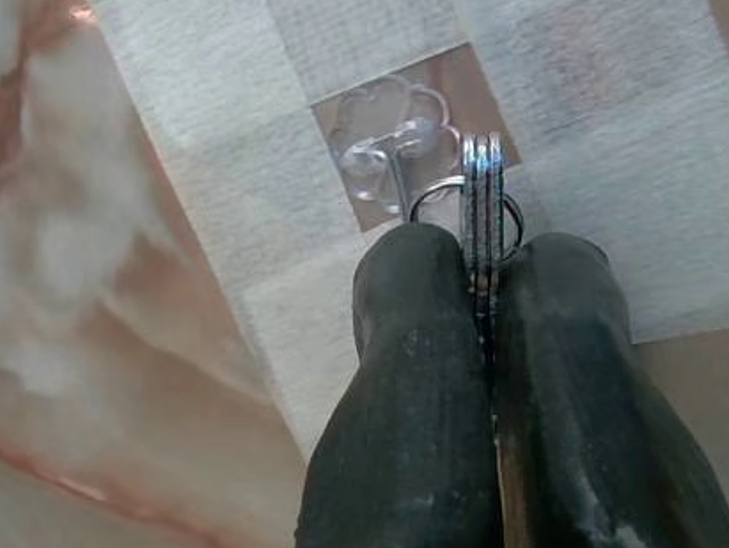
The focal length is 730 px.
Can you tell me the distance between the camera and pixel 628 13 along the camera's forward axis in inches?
3.94

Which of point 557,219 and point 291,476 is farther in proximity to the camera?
point 291,476

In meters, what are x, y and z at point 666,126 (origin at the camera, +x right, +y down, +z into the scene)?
(0.046, -0.022, 0.104)

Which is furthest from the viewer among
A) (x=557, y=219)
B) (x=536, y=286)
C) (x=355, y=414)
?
(x=557, y=219)

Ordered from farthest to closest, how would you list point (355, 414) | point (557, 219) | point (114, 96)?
point (114, 96) > point (557, 219) > point (355, 414)

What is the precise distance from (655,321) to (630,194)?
2.2cm

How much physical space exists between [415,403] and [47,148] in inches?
4.48

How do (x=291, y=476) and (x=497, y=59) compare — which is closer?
(x=497, y=59)

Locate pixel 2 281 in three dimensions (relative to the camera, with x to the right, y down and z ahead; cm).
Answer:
(-8.0, 0.1, 16.6)

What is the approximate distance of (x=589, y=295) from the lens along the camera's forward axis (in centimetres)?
9.0

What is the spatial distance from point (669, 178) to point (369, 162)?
0.049 m

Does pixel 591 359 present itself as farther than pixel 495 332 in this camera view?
No

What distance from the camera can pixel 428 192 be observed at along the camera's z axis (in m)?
0.121

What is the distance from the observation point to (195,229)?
0.141 metres

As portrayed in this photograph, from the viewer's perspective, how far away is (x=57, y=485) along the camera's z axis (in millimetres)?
184

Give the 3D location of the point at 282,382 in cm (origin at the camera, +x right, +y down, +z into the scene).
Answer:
(-1.6, 2.2, 14.7)

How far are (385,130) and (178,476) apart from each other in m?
0.096

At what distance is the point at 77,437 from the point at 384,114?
111mm

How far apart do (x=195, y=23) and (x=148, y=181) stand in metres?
0.033

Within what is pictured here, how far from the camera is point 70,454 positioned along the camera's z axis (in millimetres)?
179

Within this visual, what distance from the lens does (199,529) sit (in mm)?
171

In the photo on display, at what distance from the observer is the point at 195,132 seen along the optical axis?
13.4cm

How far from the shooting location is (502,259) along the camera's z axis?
0.104 m
